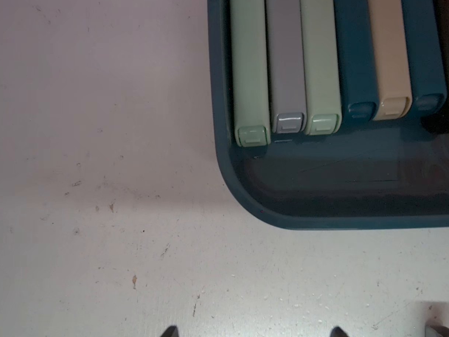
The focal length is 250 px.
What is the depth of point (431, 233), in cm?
22.9
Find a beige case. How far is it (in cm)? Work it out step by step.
Position in the image: (392, 72)
Opposite edges: (374, 52), (406, 50)
Size in pixels = √((406 − 374)² + (52 − 50)²) = 32 px
Actual size ≈ 2.7 cm
Distance from the camera = focal length × actual size ÷ size in pixels = 250 × 2.7 ÷ 32 = 21.1 cm
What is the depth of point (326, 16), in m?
0.202
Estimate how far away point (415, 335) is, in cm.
22.4
